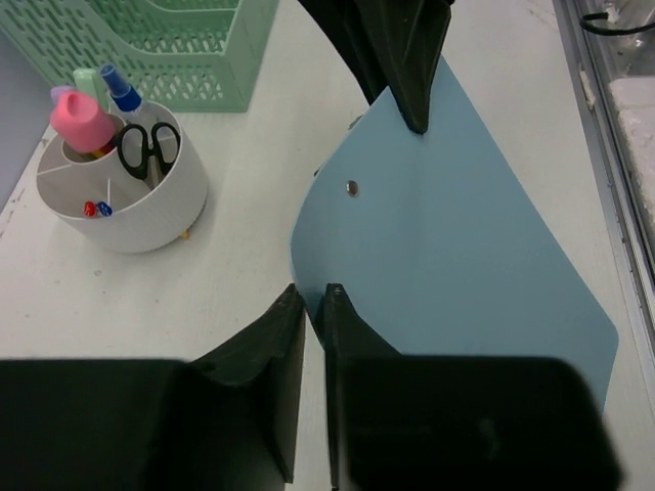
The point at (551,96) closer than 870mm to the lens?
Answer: Yes
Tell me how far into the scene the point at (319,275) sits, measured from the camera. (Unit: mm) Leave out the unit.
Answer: 163
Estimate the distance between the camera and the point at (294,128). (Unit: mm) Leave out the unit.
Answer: 501
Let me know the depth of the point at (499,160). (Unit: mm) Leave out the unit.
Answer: 283
